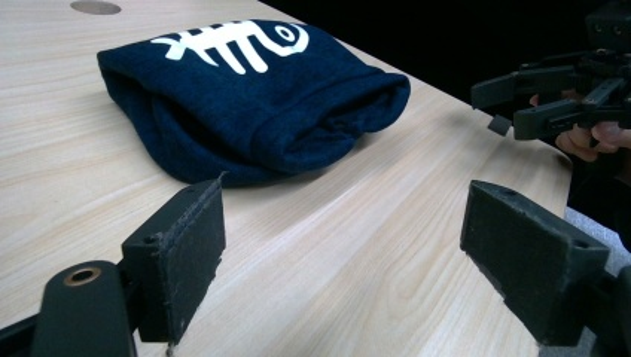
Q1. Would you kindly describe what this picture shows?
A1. A folded piece of fabric with a printed design lies on a light wood-grain table, with black gripper jaws in the foreground and another gripper-like device near a person's fingers at the right.

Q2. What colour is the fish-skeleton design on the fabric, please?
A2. The fish-skeleton design is white.

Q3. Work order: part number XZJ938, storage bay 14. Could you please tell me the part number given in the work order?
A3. The part number is XZJ938.

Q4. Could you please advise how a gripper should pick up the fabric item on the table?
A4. Pinch a raised fold gently.

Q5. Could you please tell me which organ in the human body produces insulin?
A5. The pancreas.

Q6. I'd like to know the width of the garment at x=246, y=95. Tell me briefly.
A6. The physical width of the garment at x=246, y=95 comes out to 199 millimeters.

